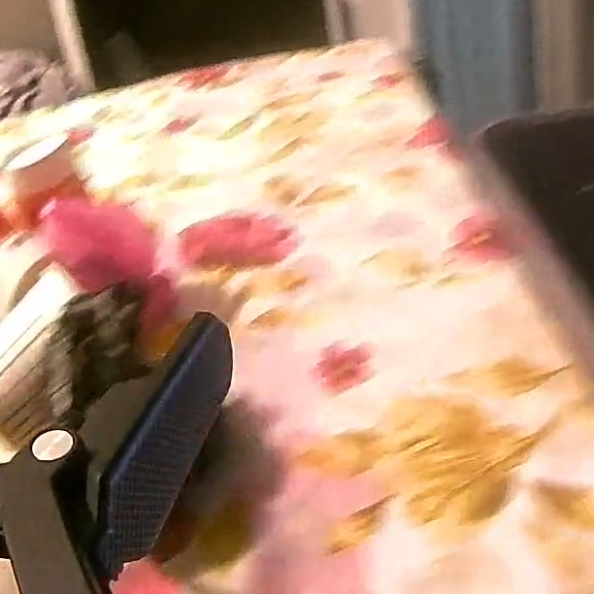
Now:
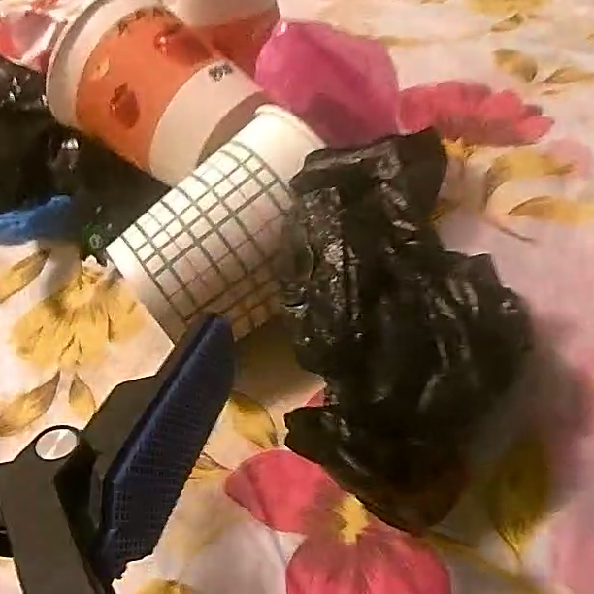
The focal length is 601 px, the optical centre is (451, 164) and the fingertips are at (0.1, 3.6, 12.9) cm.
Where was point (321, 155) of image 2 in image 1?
[74, 302]
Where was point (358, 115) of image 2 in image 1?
[115, 267]
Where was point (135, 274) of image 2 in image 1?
out of view
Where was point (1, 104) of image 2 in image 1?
out of view
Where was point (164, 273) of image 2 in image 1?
out of view
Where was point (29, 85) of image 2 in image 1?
out of view
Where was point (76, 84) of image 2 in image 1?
out of view
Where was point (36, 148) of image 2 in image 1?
out of view
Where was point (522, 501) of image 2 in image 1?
[227, 544]
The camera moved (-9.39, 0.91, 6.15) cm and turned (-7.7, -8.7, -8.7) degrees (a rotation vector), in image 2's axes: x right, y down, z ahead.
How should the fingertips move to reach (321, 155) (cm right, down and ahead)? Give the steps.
Match in image 1: (74, 302)
Lens distortion: too large to triangulate
Depth ≈ 18.2 cm
Right of the camera = (x - centre x) * depth / focal length = (321 - 451) * 18.2 / 601 = -3.9 cm
Down from the camera = (y - centre y) * depth / focal length = (155 - 164) * 18.2 / 601 = -0.3 cm
From the fingertips = (right, down, depth) - fingertips = (-3.9, -0.3, 18.2) - (0.1, 3.6, 12.9) = (-4.0, -3.9, 5.3) cm
Between the fingers? no
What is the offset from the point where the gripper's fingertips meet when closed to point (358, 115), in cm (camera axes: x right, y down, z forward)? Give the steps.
Match in image 1: (115, 267)
Lens distortion: too large to triangulate
Depth ≈ 22.7 cm
Right of the camera = (x - centre x) * depth / focal length = (358 - 451) * 22.7 / 601 = -3.5 cm
Down from the camera = (y - centre y) * depth / focal length = (115 - 164) * 22.7 / 601 = -1.9 cm
From the fingertips = (right, down, depth) - fingertips = (-3.5, -1.9, 22.7) - (0.1, 3.6, 12.9) = (-3.6, -5.5, 9.8) cm
Between the fingers? no
